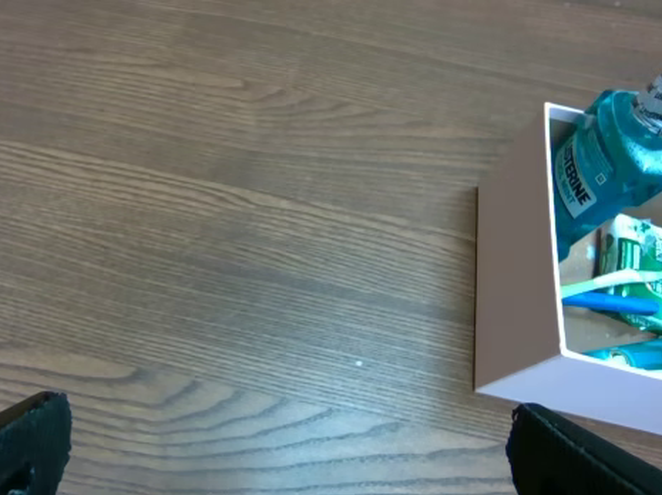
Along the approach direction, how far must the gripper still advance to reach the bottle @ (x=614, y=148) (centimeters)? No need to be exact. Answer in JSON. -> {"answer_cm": 20}
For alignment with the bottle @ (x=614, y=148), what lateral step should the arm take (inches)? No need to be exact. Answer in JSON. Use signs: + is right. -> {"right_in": 8}
